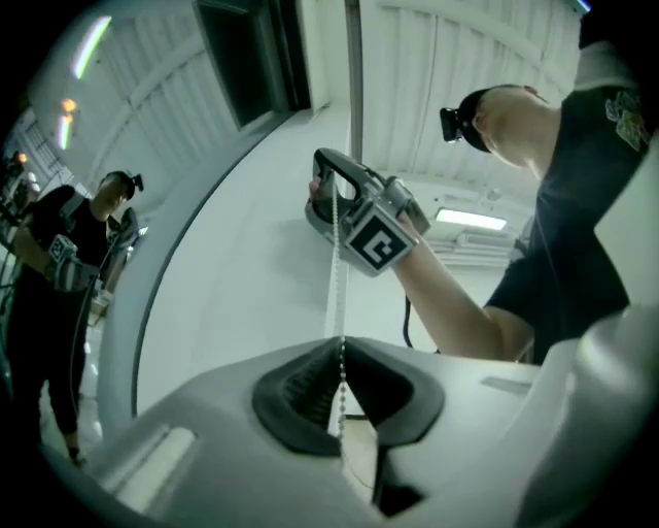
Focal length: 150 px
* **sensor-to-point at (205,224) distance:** 10.6 inches
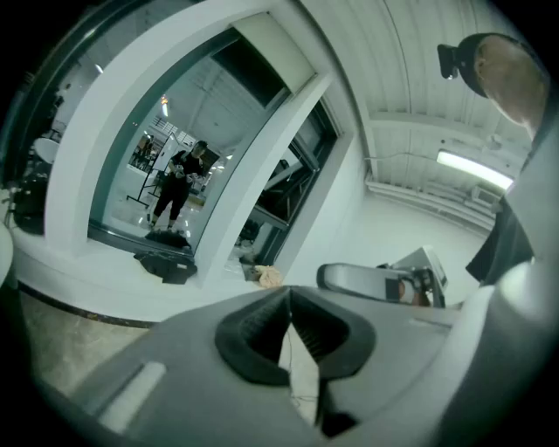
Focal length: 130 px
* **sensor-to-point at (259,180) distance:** 29.5 inches
